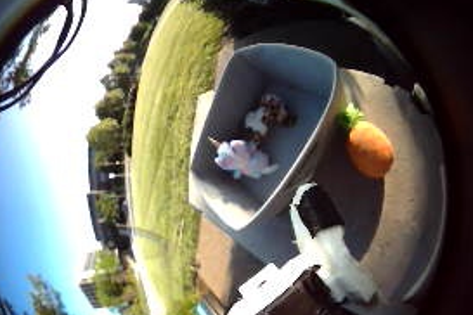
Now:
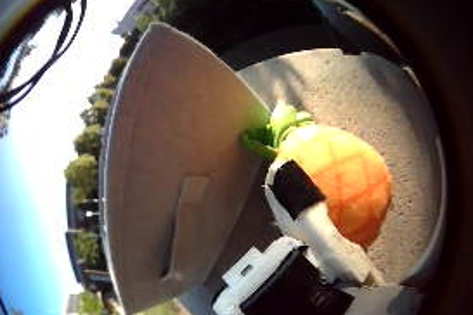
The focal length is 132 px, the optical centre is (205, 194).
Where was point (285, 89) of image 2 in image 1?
[346, 93]
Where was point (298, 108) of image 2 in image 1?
[352, 107]
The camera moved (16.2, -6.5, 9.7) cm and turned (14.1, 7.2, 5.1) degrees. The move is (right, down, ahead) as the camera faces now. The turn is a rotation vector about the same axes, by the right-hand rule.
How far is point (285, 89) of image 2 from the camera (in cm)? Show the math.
In image 1: (346, 93)
Lens distortion: too large to triangulate
Estimated depth: about 12.6 cm
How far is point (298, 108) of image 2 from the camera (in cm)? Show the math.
In image 1: (352, 107)
Lens distortion: too large to triangulate
Estimated depth: about 11.9 cm
